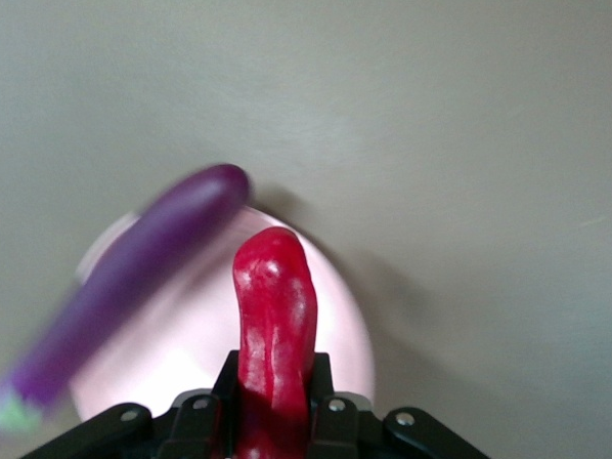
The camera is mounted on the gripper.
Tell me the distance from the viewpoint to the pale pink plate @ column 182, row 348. around 10.3in
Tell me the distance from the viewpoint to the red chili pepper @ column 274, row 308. around 5.0in
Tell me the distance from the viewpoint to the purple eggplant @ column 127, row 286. around 8.0in
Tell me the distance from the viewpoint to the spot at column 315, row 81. around 9.5in
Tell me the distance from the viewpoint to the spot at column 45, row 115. around 11.2in
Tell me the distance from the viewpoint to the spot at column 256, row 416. around 4.9in
